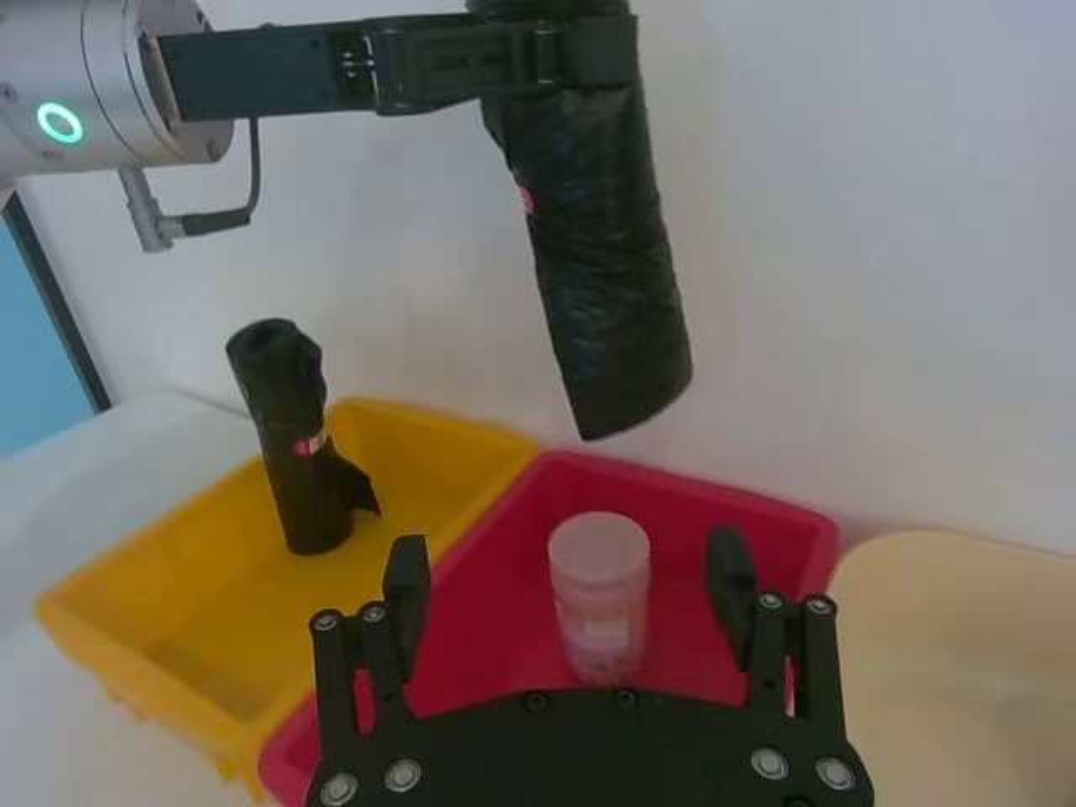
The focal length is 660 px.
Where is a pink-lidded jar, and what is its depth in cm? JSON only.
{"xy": [599, 550], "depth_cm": 32.3}
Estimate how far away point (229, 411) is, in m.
0.65
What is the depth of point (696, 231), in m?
0.33
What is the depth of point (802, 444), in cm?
35.1
